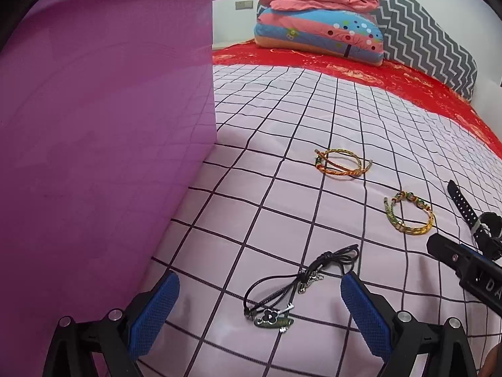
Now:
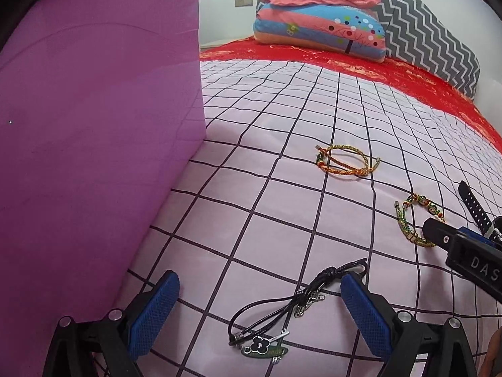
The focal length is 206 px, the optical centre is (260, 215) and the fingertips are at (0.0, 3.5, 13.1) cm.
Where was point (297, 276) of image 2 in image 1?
[299, 259]
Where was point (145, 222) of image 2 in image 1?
[166, 216]
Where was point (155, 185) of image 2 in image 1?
[173, 183]
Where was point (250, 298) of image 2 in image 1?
[261, 276]
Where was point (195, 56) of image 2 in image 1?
[204, 60]
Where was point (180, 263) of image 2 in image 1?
[200, 248]
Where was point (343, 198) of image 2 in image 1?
[339, 195]
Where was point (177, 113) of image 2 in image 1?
[188, 117]
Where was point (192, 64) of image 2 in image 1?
[200, 69]
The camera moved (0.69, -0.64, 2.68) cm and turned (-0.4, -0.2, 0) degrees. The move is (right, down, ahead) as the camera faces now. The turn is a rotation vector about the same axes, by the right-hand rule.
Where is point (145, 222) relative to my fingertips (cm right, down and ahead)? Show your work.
In image 1: (166, 216)
Lens distortion: too large to triangulate
Estimated depth ≈ 13.6 cm
Right of the camera ≈ -8.6 cm
Down from the camera ≈ 0.6 cm
Offset = (right, down, depth) - fingertips = (-8.6, 0.6, 13.6) - (0.0, 3.5, 13.1) = (-8.6, -2.9, 0.5) cm
If I closed now, would that point be between the fingertips? no
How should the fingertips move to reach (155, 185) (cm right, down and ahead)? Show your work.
In image 1: (173, 183)
Lens distortion: too large to triangulate
Estimated depth ≈ 13.9 cm
Right of the camera ≈ -7.9 cm
Down from the camera ≈ -2.2 cm
Offset = (right, down, depth) - fingertips = (-7.9, -2.2, 13.9) - (0.0, 3.5, 13.1) = (-7.9, -5.7, 0.8) cm
If I closed now, would that point be between the fingertips? no
